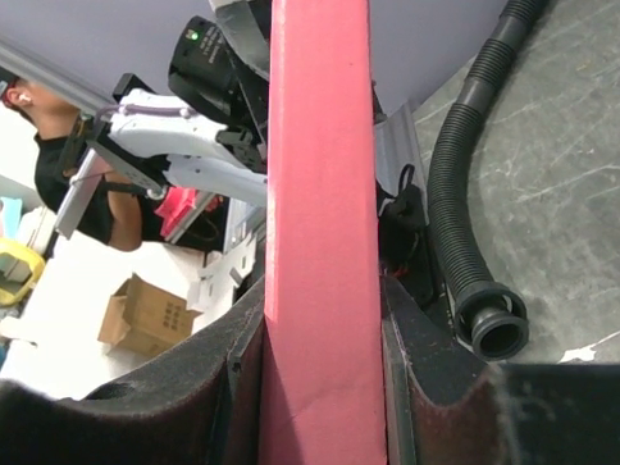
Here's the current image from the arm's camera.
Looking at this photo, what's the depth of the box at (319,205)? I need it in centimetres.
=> 12.0 cm.
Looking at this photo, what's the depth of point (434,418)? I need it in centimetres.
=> 4.2 cm.
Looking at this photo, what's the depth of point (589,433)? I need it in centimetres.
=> 3.0 cm.
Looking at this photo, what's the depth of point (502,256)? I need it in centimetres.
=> 58.6 cm.
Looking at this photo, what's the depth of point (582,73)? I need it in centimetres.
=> 60.6 cm.
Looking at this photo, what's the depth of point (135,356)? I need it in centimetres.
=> 294.6 cm.
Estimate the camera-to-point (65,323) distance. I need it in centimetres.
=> 289.8 cm.
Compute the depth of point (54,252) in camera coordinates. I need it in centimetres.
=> 310.0 cm.
